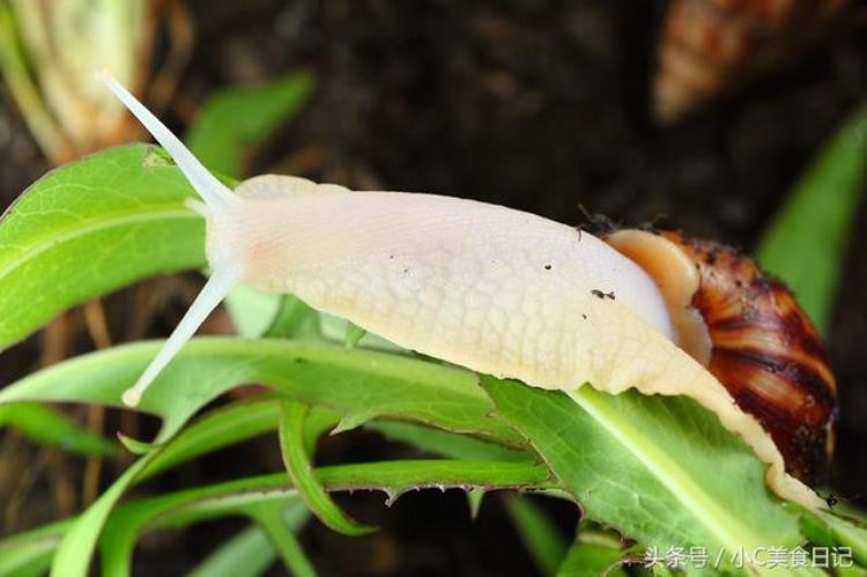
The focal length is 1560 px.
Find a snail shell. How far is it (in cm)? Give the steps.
Location: (747, 339)
Endpoints: (661, 232), (830, 452)
Size in the image = √((830 - 661)² + (452 - 232)²) = 277 px
Physical size ≈ 3.8 cm
Distance = focal length × physical size / size in the image = 1560 × 3.8 / 277 = 21.4 cm
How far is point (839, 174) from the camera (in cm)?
28.6
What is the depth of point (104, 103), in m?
0.29
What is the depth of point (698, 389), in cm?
20.1
